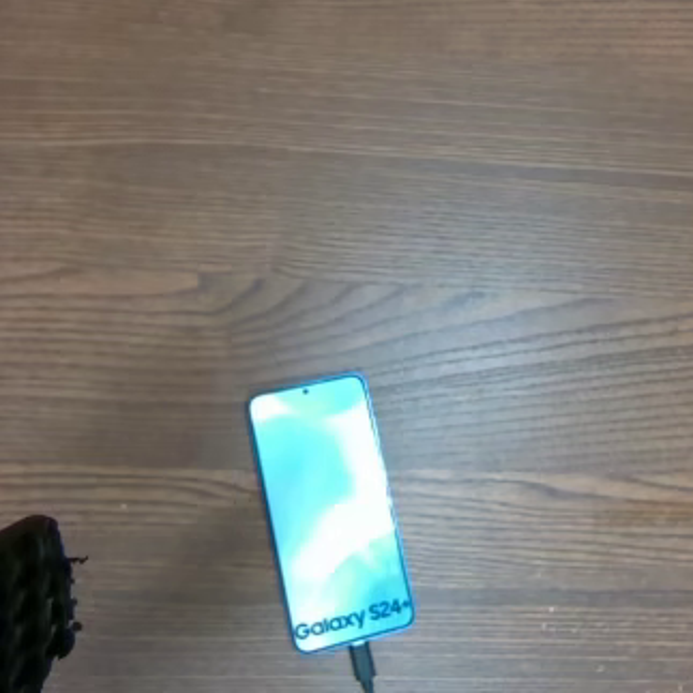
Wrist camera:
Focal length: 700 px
Lengthwise, the phone comes in at around 16 centimetres.
Width-wise, the phone comes in at 7 centimetres.
